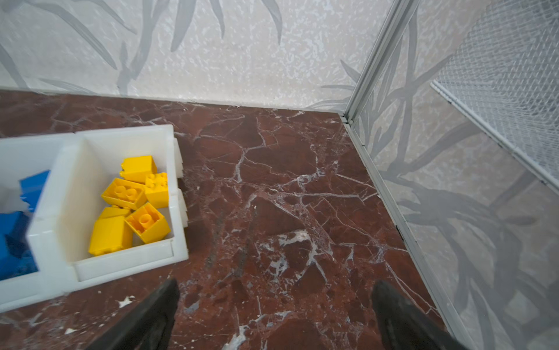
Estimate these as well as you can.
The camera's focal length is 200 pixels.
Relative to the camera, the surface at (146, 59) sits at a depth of 44 cm.
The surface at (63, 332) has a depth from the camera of 21 cm.
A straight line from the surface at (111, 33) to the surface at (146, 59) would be 7 cm long.
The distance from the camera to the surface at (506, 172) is 27 cm.
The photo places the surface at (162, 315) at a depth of 8 cm.
